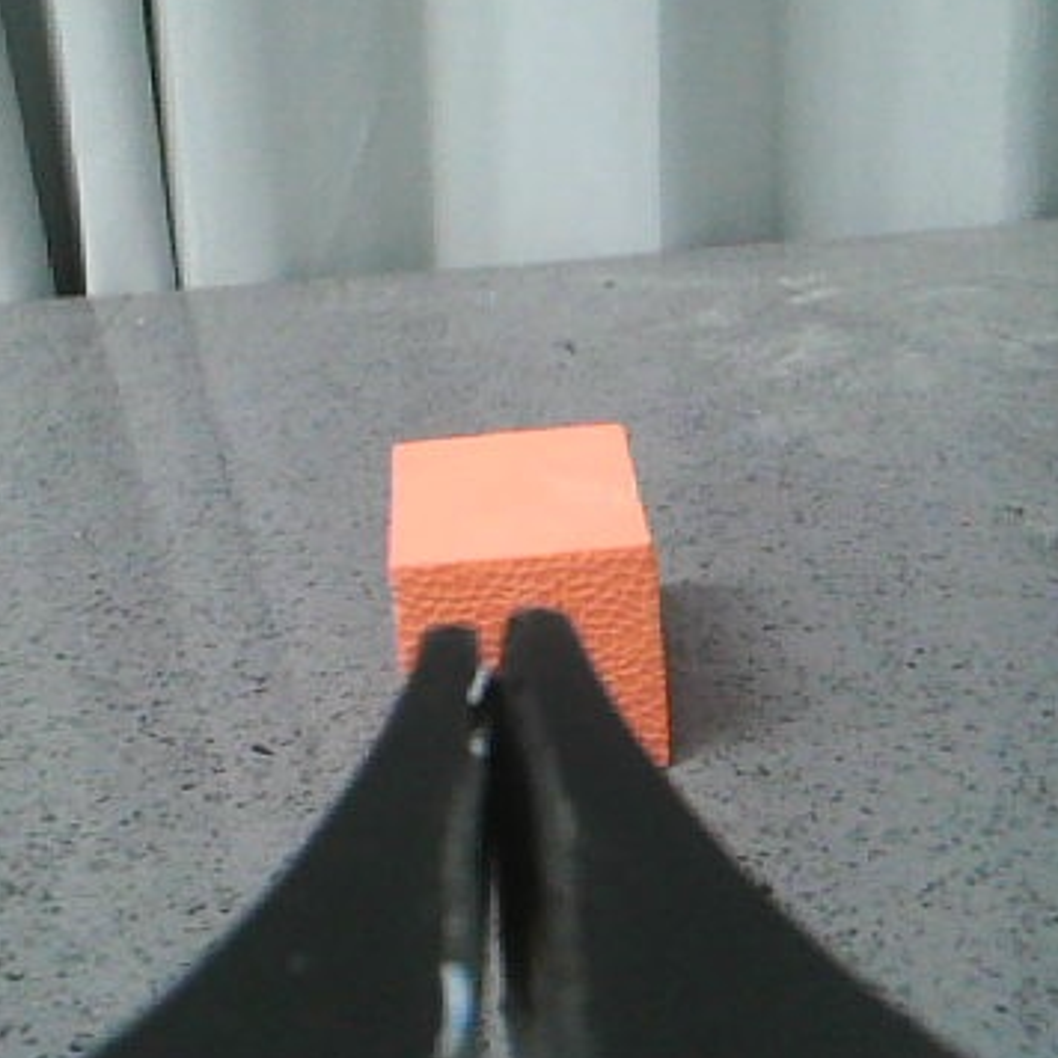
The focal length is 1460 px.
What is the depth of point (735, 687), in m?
0.36
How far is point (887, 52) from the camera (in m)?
0.67
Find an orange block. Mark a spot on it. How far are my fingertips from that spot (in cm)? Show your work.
Where the fingertips would meet: pixel (526, 730), depth ≈ 11.7 cm
Orange block: pixel (509, 524), depth ≈ 32.9 cm
Forward = object depth − fingertip depth = 32.9 − 11.7 = 21.2 cm
Right of the fingertips ≈ 0.2 cm
Down from the fingertips ≈ 1.2 cm
Total distance = √(forward² + right² + down²) = √(21.2² + 0.2² + 1.2²) = 21.2 cm
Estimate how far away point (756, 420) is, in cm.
50.8
